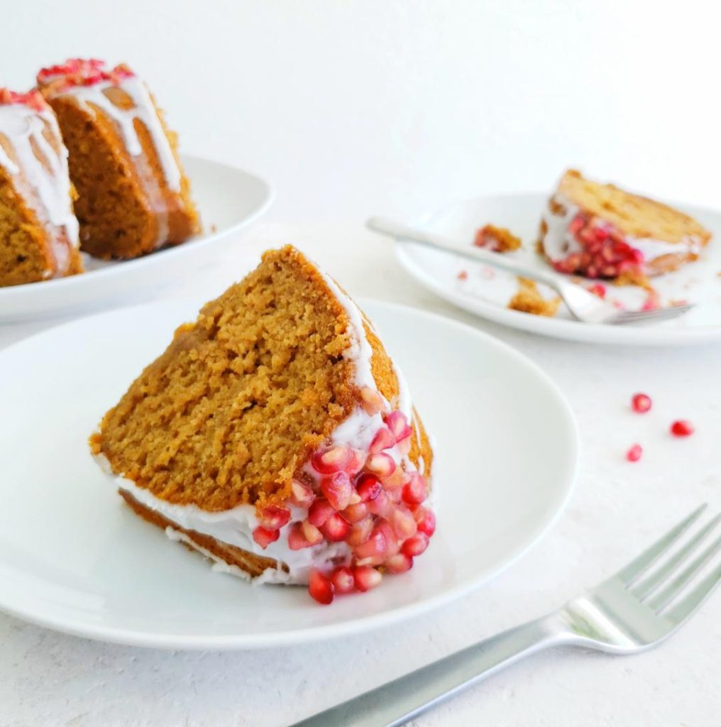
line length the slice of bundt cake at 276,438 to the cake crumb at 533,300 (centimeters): 21
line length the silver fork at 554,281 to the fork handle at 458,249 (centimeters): 5
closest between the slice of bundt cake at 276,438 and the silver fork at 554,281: slice of bundt cake
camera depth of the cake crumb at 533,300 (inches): 23
